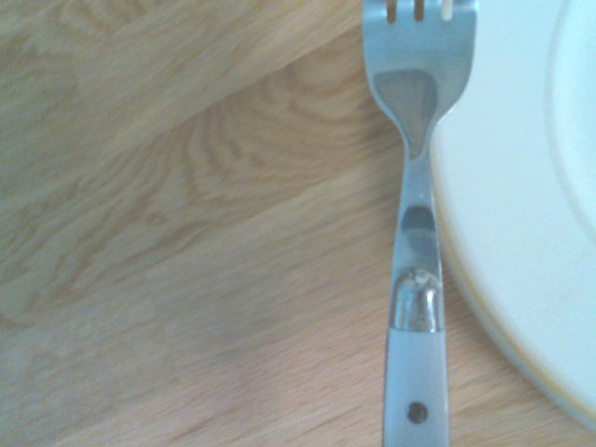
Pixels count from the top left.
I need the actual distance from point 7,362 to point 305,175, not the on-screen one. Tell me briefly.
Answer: Measured point to point, point 7,362 and point 305,175 are 16.5 cm apart.
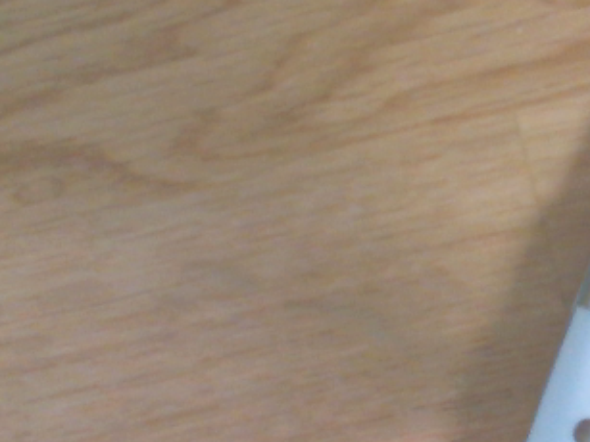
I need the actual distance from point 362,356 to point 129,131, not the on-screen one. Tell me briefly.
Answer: Measured point to point, point 362,356 and point 129,131 are 5.8 cm apart.
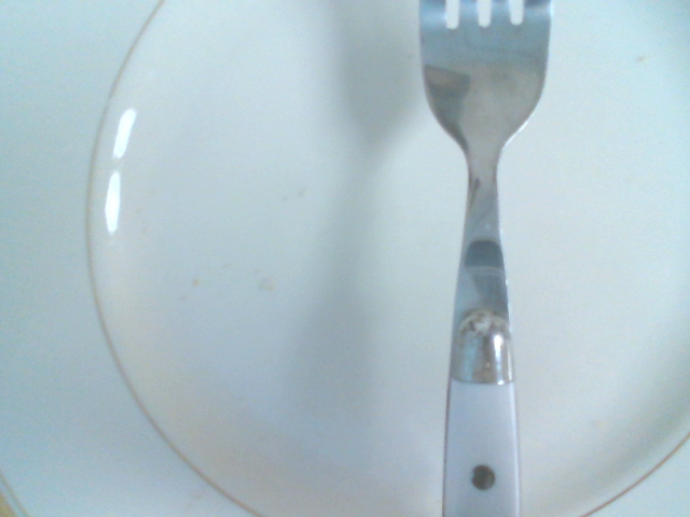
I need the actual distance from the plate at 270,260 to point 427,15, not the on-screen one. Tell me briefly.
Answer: Measured point to point, the plate at 270,260 and point 427,15 are 7.6 cm apart.
